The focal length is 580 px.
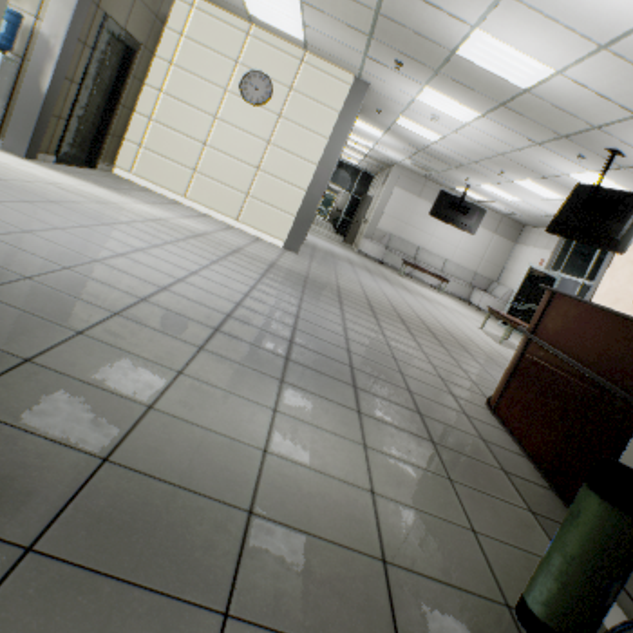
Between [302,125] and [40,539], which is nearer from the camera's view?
[40,539]

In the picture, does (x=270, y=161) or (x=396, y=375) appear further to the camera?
(x=270, y=161)

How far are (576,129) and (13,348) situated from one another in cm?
721

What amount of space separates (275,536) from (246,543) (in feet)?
0.42

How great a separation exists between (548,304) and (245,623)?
13.0 feet

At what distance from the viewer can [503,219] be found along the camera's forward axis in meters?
19.9

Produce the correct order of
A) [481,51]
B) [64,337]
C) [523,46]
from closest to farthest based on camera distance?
1. [64,337]
2. [523,46]
3. [481,51]

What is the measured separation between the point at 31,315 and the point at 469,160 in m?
11.6

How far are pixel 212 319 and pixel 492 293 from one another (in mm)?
16620

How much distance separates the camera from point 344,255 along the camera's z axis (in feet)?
52.6

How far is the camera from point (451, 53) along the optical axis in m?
6.91

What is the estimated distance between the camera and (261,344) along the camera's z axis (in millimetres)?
4010

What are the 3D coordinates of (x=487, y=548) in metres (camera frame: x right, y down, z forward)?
(0.74, 1.00, 2.41)

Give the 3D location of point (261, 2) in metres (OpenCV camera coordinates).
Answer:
(-0.75, -4.57, 8.65)

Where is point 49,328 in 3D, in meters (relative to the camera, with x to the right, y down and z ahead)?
(-1.21, 0.06, 2.80)

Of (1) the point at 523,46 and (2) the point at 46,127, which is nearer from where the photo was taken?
(1) the point at 523,46

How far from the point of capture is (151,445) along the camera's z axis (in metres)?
2.14

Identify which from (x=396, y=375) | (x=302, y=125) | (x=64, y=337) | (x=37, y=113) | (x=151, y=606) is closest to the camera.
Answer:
(x=151, y=606)

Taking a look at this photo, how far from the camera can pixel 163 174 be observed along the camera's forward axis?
420 inches

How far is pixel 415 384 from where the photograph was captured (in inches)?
188

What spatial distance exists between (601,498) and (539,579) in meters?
0.38

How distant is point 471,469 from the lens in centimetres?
331

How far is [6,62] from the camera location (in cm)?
713
